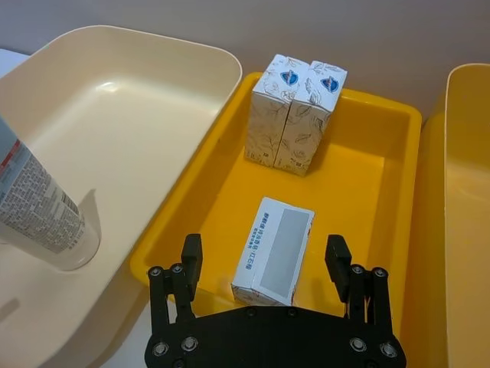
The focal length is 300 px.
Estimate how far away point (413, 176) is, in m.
0.24
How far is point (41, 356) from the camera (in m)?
0.24
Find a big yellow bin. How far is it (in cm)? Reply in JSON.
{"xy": [356, 187], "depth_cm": 32.2}
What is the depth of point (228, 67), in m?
0.34
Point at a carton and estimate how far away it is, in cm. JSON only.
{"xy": [315, 99], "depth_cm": 24.9}
